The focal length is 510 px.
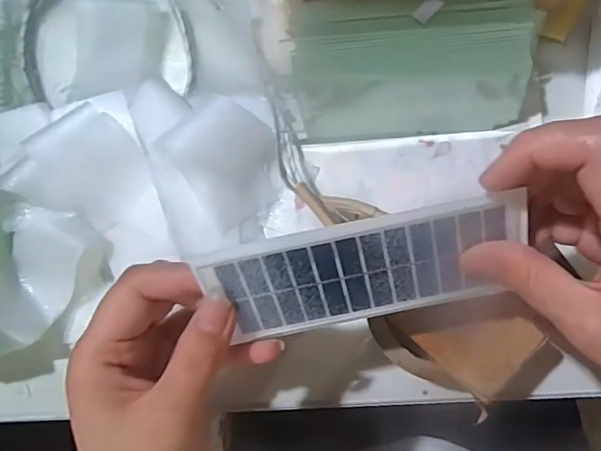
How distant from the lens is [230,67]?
0.348m

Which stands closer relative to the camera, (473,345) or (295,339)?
(473,345)

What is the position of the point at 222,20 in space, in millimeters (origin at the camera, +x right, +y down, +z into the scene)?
(-47, -130, 351)

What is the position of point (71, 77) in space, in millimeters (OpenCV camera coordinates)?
(-143, -93, 361)

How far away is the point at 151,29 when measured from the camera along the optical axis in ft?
1.157

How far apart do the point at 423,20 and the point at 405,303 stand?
0.163m

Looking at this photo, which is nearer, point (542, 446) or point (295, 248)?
point (295, 248)

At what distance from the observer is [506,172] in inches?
7.13

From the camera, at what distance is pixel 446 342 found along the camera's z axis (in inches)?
10.38

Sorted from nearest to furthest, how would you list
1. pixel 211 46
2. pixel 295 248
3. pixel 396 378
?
pixel 295 248 < pixel 396 378 < pixel 211 46

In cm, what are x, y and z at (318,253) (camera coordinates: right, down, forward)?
(0.8, 1.2, 21.6)

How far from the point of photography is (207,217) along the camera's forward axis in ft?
1.074

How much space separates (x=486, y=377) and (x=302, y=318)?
0.107m

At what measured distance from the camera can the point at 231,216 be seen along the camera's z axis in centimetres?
33.0

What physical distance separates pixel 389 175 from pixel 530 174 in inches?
5.88

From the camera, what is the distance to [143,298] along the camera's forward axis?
234 millimetres

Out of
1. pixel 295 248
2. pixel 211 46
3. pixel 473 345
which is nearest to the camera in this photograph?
pixel 295 248

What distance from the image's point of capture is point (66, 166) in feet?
1.067

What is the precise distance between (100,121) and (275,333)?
0.572 feet

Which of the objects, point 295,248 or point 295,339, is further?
point 295,339

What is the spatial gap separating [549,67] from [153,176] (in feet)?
0.870

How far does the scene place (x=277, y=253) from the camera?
0.711 feet

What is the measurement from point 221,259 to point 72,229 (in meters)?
0.151
